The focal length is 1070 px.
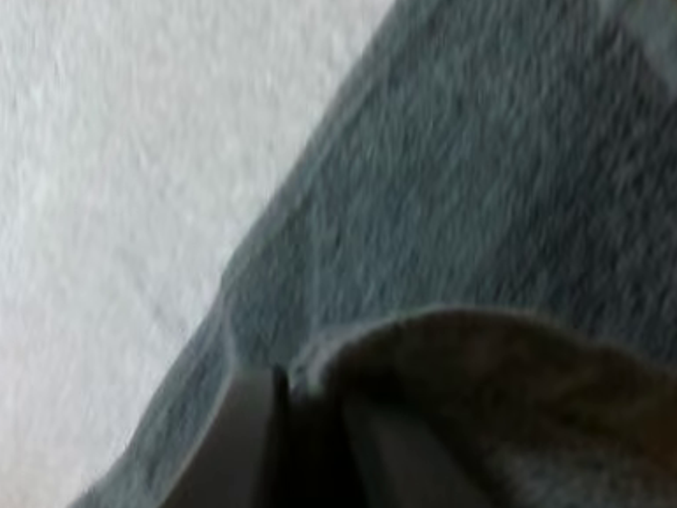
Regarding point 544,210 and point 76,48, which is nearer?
point 544,210

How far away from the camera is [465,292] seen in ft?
0.744

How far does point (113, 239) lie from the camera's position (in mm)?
326

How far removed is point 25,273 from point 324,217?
159mm

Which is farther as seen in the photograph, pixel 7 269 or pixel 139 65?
pixel 7 269

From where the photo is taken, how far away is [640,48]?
0.190m

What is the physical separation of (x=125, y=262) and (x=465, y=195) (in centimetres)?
13.6

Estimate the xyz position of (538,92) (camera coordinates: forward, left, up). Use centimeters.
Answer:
(20.6, -3.8, 3.1)

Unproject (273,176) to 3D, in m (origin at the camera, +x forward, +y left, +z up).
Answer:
(0.266, 0.016, 0.019)

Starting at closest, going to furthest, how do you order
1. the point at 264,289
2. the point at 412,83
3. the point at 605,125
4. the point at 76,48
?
the point at 605,125
the point at 412,83
the point at 264,289
the point at 76,48

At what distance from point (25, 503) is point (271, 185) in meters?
0.198

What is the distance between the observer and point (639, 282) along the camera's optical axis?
0.648 ft

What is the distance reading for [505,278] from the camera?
0.717 feet

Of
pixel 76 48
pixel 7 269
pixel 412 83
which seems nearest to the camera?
pixel 412 83

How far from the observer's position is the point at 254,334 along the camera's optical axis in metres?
0.282

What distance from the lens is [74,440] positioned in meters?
0.364

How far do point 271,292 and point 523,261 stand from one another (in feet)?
0.261

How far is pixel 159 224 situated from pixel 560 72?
0.142m

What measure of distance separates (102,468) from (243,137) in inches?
5.46

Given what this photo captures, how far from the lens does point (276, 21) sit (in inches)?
10.07

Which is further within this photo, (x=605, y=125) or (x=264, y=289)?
(x=264, y=289)

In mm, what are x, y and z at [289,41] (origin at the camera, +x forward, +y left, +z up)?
(254, 12, 51)

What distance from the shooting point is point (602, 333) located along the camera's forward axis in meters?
0.204
